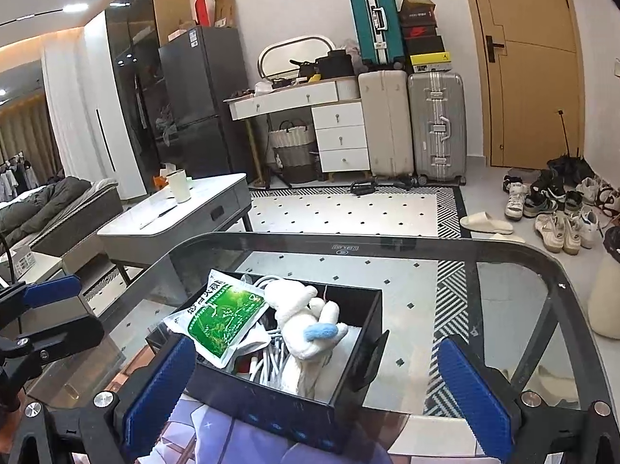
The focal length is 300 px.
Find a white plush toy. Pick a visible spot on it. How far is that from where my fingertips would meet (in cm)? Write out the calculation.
Where the fingertips would meet: at (320, 336), depth ~ 12.9 cm
White plush toy: at (309, 326), depth ~ 19.0 cm
Ahead = object depth - fingertip depth = 19.0 - 12.9 = 6.1 cm
Right of the fingertips ~ -0.6 cm
Down from the fingertips ~ 1.0 cm
Total distance = sqrt(ahead**2 + right**2 + down**2) = sqrt(6.1**2 + (-0.6)**2 + 1.0**2) = 6.2 cm
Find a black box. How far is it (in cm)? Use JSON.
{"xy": [323, 426], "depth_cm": 16.3}
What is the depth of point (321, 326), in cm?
17.7
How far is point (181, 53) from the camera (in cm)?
173.4
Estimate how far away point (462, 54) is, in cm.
158.4
